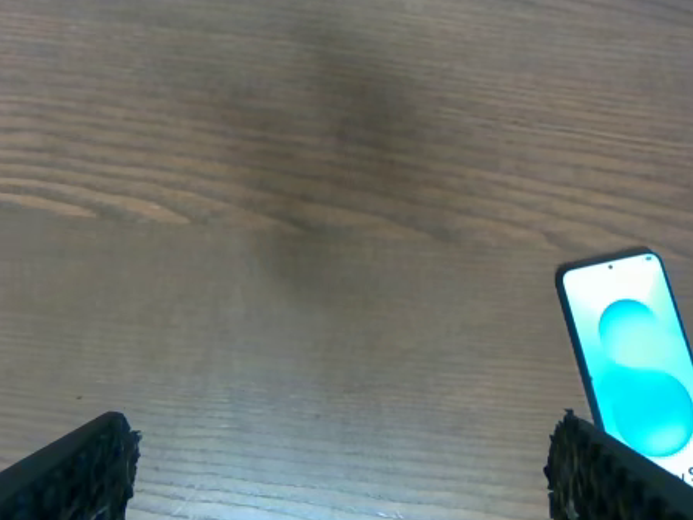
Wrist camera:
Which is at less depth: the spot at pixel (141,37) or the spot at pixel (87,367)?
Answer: The spot at pixel (87,367), it seems.
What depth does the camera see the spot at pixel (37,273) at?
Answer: 31.4 centimetres from the camera.
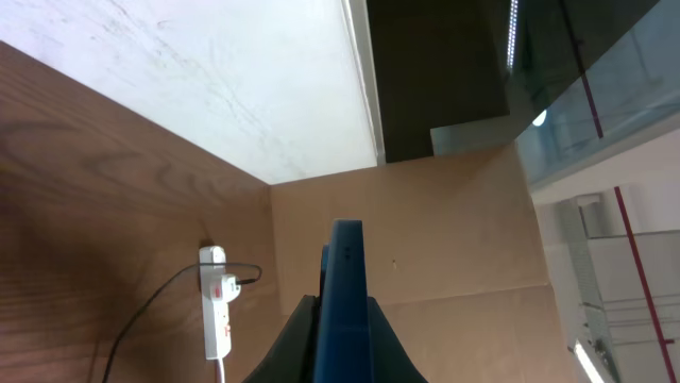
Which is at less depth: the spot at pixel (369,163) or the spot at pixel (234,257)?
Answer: The spot at pixel (234,257), it seems.
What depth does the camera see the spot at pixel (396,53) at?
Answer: 91.1 centimetres from the camera.
